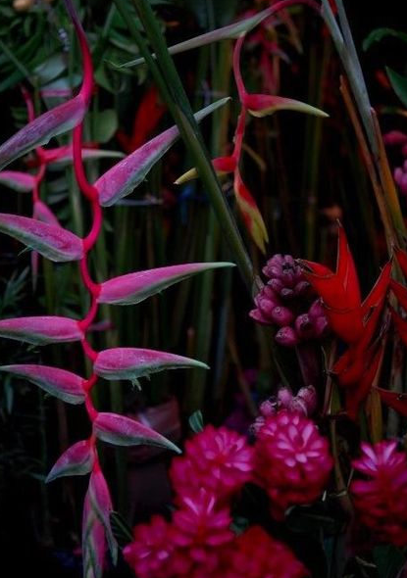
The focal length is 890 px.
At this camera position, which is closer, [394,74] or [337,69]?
[394,74]

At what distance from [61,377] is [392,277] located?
226mm

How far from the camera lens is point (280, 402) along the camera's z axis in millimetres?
521

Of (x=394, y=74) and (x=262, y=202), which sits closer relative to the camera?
(x=394, y=74)

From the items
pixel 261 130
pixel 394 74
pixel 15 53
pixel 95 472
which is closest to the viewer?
pixel 95 472

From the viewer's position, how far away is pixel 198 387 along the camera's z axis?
1.08 m

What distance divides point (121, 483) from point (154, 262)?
28 centimetres

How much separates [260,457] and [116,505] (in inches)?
21.1

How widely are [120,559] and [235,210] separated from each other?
476 mm

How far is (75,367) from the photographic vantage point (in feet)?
3.44

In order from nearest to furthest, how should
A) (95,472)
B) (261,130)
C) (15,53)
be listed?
(95,472) → (15,53) → (261,130)

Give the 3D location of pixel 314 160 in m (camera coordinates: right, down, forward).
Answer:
(0.14, -0.17, 1.15)

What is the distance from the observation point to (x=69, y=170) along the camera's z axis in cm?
92

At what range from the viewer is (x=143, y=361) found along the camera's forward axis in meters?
0.49

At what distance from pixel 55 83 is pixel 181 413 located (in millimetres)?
440

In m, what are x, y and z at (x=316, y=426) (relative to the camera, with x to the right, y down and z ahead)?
(0.06, 0.08, 0.49)

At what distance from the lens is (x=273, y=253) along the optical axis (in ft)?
3.99

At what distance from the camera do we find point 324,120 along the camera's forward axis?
1211 millimetres

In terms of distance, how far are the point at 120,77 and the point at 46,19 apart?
0.33ft

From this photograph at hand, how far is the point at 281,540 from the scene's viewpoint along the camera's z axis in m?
0.55

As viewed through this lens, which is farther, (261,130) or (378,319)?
(261,130)

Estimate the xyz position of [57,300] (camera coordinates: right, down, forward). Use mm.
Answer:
(-159, 12, 969)

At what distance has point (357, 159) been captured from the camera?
45.9 inches
